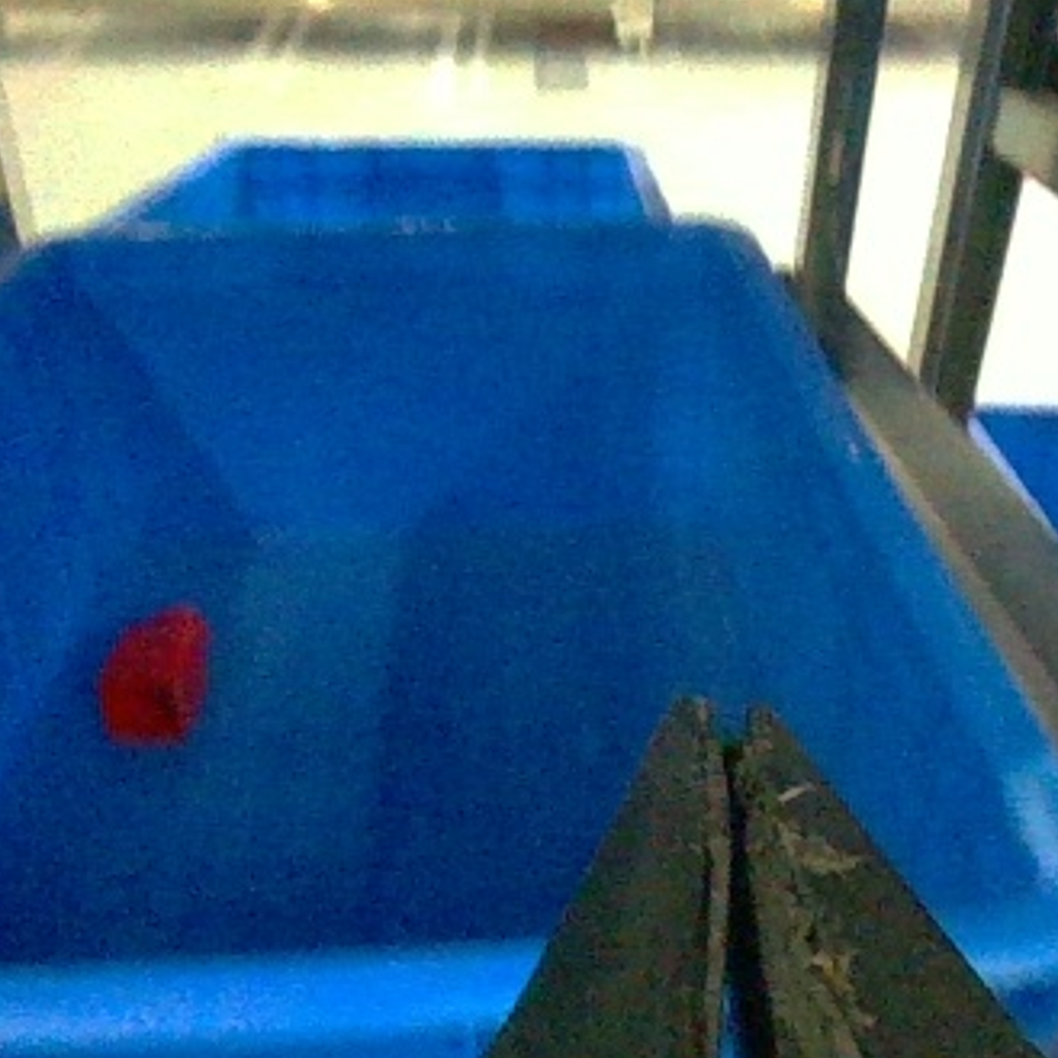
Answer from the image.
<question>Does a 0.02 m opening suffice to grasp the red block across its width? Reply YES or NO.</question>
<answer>NO</answer>
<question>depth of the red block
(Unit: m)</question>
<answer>0.514 m</answer>
